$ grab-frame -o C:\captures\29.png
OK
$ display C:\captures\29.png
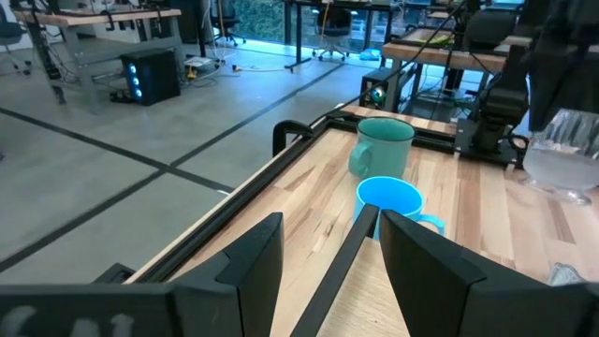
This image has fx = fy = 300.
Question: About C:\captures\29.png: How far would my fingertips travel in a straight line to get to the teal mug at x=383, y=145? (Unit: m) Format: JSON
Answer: {"result_m": 0.446}

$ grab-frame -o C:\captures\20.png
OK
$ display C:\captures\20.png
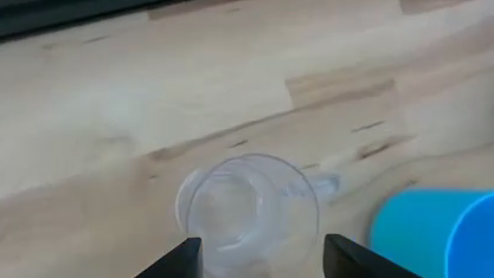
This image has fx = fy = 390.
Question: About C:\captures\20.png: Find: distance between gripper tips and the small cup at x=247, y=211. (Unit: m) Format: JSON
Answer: {"result_m": 0.177}

